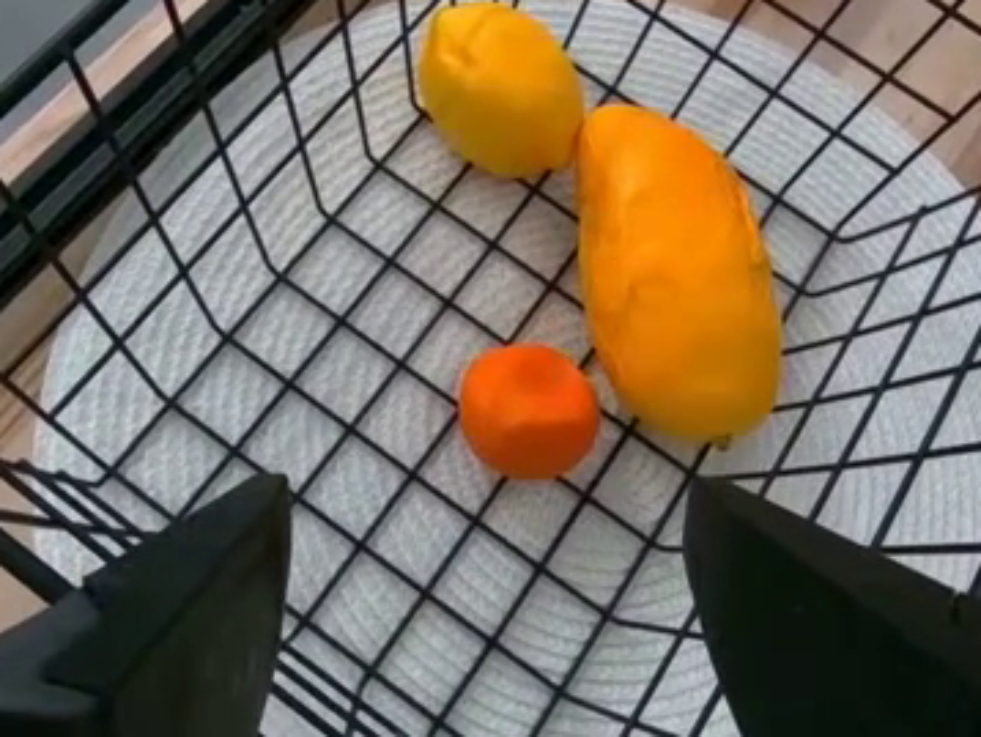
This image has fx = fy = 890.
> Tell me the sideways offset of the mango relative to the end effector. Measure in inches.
Right 2.5 in.
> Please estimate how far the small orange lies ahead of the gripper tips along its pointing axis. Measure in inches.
5.8 in.
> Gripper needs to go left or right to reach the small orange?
Right.
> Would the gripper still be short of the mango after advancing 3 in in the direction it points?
Yes.
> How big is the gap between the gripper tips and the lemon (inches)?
8.7 in.
